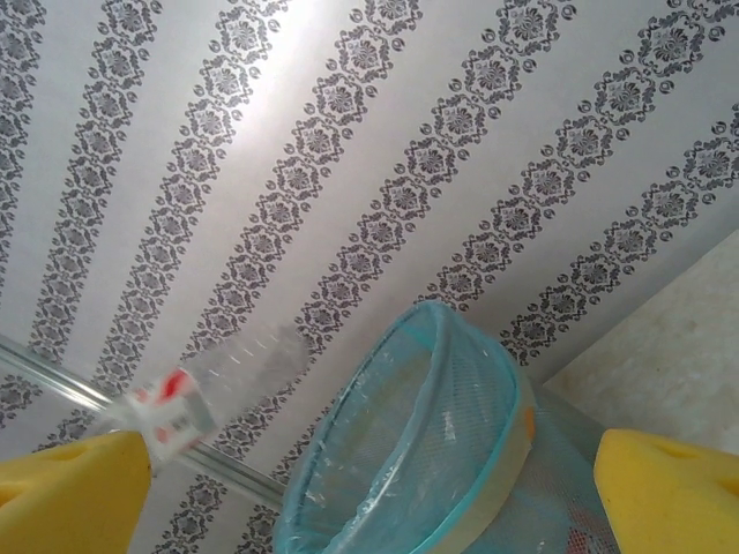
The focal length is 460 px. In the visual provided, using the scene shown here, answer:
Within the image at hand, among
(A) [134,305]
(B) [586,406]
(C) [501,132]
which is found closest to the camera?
(C) [501,132]

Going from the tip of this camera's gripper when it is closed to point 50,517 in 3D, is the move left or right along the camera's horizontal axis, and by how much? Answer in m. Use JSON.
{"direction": "left", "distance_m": 0.048}

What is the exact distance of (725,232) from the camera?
21.50 inches

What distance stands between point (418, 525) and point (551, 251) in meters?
0.41

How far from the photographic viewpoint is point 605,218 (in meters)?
0.57

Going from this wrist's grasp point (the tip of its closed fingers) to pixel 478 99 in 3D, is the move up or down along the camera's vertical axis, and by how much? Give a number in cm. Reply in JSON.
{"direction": "up", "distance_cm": 24.6}

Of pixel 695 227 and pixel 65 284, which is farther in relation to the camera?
pixel 65 284

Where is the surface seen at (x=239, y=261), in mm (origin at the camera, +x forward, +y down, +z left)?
(697, -32, 200)

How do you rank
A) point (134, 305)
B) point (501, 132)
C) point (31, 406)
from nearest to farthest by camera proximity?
point (501, 132), point (134, 305), point (31, 406)

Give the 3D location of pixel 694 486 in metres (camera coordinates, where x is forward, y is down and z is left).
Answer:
(0.067, 0.031, -0.049)

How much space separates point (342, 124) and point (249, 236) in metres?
0.22

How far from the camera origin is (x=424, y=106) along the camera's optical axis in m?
0.54

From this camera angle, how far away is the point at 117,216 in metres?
0.69

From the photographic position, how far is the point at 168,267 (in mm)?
726

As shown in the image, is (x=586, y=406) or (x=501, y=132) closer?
(x=501, y=132)

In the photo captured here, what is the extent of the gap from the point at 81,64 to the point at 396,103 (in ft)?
1.37

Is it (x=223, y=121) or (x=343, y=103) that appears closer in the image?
(x=343, y=103)

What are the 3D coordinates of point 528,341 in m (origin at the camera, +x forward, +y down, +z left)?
(0.676, 0.088, -0.236)

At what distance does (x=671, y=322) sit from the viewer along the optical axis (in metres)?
0.54

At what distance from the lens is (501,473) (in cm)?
32.1

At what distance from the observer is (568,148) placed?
53.3 centimetres

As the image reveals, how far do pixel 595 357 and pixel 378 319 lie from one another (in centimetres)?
31.2

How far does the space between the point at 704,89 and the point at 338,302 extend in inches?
20.48

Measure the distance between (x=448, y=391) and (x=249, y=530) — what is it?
30.08 inches

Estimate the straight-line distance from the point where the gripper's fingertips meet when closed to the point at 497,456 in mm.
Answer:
260

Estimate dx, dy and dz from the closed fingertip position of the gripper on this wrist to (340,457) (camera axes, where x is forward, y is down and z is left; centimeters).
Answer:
(41.6, 16.2, 3.4)

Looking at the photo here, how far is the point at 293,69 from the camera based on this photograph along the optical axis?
21.42 inches
